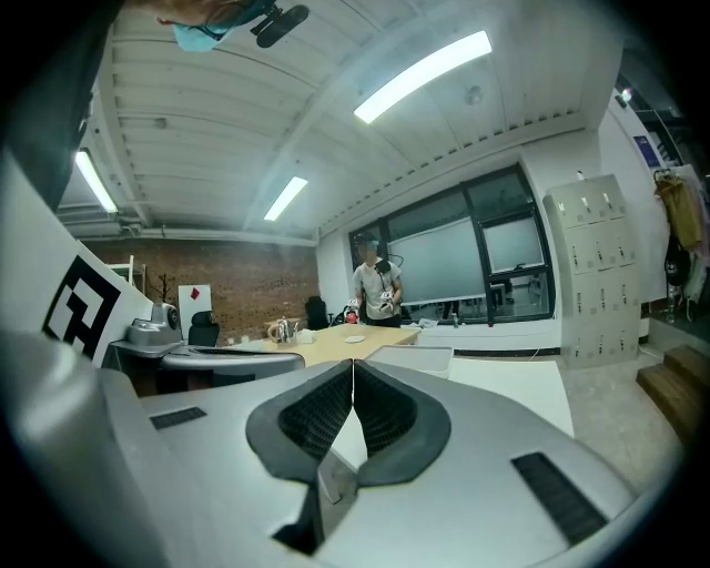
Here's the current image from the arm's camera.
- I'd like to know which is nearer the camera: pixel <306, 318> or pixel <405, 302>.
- pixel <405, 302>
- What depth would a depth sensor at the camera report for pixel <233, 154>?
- 1.43 m
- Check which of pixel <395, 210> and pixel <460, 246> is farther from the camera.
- pixel <395, 210>
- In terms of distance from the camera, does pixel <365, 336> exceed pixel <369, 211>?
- no
